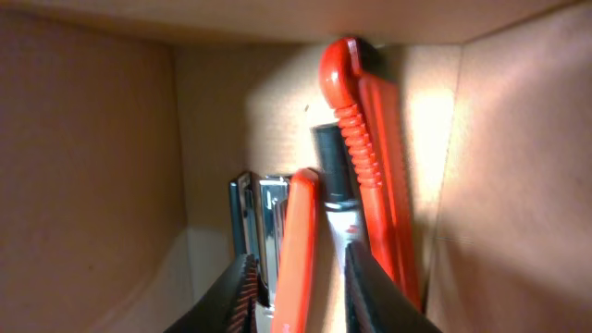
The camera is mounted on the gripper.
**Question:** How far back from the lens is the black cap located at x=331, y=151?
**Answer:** 123 mm

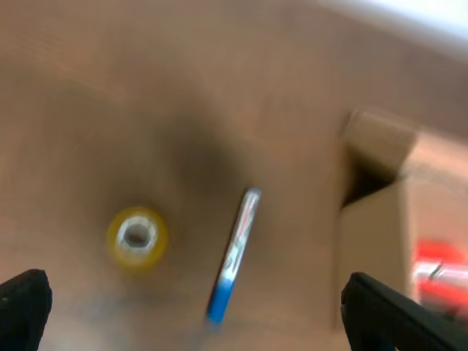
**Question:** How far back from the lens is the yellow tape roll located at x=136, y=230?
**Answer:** 312 mm

